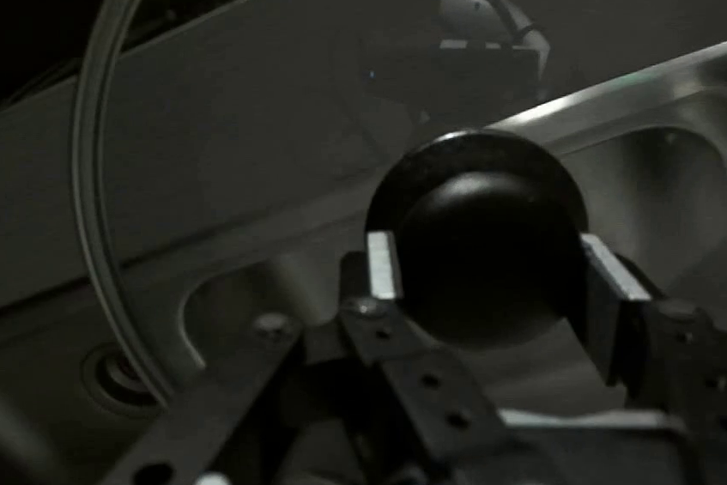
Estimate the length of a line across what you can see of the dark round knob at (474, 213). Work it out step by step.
True span: about 5.6 cm
Opposite edges: (440, 138), (532, 337)
Span in pixels = sqrt((532 - 440)^2 + (337 - 138)^2) = 219 px
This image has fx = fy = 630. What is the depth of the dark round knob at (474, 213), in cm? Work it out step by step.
Distance from the camera = focal length * true span / span in pixels = 630 * 5.6 / 219 = 16.1 cm
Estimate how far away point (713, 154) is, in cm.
35.7
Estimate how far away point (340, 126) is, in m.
0.372
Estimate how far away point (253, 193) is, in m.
0.398
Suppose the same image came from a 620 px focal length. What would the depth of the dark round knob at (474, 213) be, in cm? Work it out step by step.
Distance from the camera = focal length * true span / span in pixels = 620 * 5.6 / 219 = 15.9 cm
